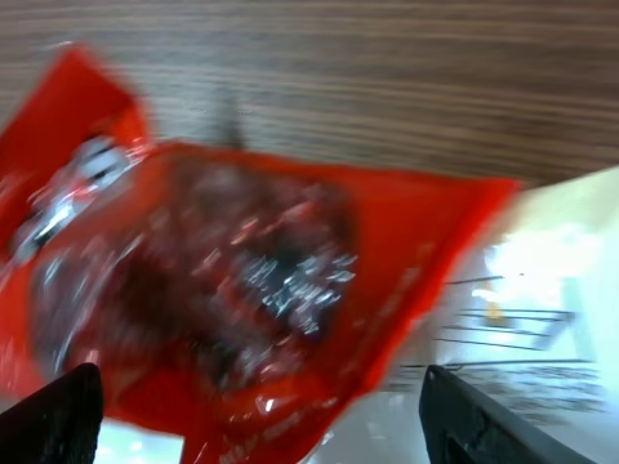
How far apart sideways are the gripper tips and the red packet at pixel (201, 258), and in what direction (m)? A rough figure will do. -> 0.02 left
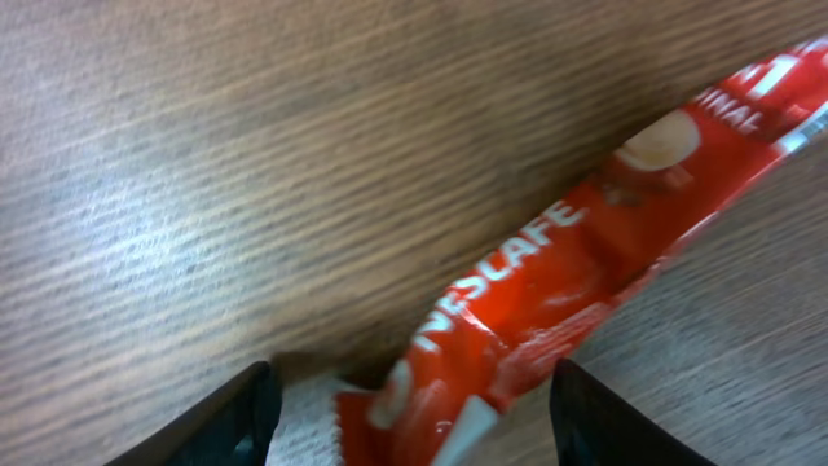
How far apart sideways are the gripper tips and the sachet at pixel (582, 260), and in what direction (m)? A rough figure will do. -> 0.04 right
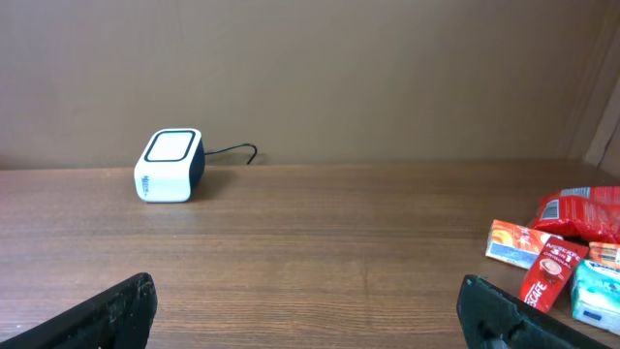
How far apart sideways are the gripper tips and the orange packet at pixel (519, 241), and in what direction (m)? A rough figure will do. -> 0.24 right
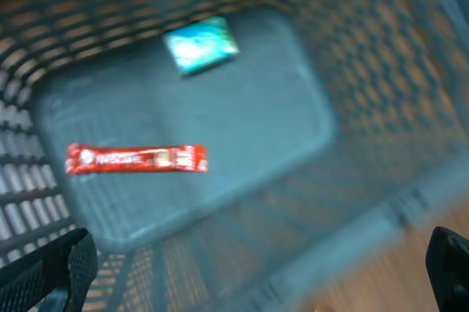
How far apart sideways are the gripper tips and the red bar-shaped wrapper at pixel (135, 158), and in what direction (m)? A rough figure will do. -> 0.15 left
